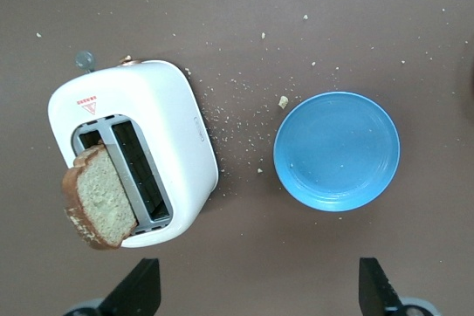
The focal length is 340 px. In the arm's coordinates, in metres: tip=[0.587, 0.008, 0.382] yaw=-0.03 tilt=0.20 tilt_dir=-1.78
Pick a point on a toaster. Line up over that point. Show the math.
Toaster: at (136, 106)
Spot straight below the gripper: (284, 106)
Error right in the image ≈ -0.160 m
Error up in the image ≈ 0.034 m
Image right, in the arm's axes = (cos(yaw), sin(yaw)) = (cos(-0.03), sin(-0.03)) = (1.000, -0.030)
Image up, in the arm's axes = (-sin(yaw), cos(yaw)) = (0.030, 1.000)
Move = error right × image right + error up × image up = -0.160 × (1.000, -0.030) + 0.034 × (0.030, 1.000) = (-0.159, 0.039) m
Target = tip + move = (0.587, 0.008) + (-0.159, 0.039) = (0.428, 0.047) m
Length of the move = √((-0.159)² + 0.039²) = 0.164 m
Lined up to begin with (within 0.02 m)? 0.164 ≥ 0.02, so no
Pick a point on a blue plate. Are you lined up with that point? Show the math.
Blue plate: at (336, 147)
Spot straight below the gripper: (284, 106)
Error right in the image ≈ 0.083 m
Error up in the image ≈ -0.067 m
Image right, in the arm's axes = (cos(yaw), sin(yaw)) = (cos(-0.03), sin(-0.03)) = (1.000, -0.030)
Image up, in the arm's axes = (-sin(yaw), cos(yaw)) = (0.030, 1.000)
Move = error right × image right + error up × image up = 0.083 × (1.000, -0.030) + (-0.067) × (0.030, 1.000) = (0.081, -0.069) m
Target = tip + move = (0.587, 0.008) + (0.081, -0.069) = (0.668, -0.061) m
Length of the move = √(0.081² + (-0.069)²) = 0.106 m
Lined up (within 0.02 m)? 0.106 ≥ 0.02, so no
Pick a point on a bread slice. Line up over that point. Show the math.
Bread slice: at (99, 211)
Spot straight below the gripper: (284, 106)
Error right in the image ≈ -0.192 m
Error up in the image ≈ -0.069 m
Image right, in the arm's axes = (cos(yaw), sin(yaw)) = (cos(-0.03), sin(-0.03)) = (1.000, -0.030)
Image up, in the arm's axes = (-sin(yaw), cos(yaw)) = (0.030, 1.000)
Move = error right × image right + error up × image up = -0.192 × (1.000, -0.030) + (-0.069) × (0.030, 1.000) = (-0.194, -0.063) m
Target = tip + move = (0.587, 0.008) + (-0.194, -0.063) = (0.393, -0.055) m
Length of the move = √((-0.194)² + (-0.063)²) = 0.204 m
Lined up to begin with (within 0.02 m)? 0.204 ≥ 0.02, so no
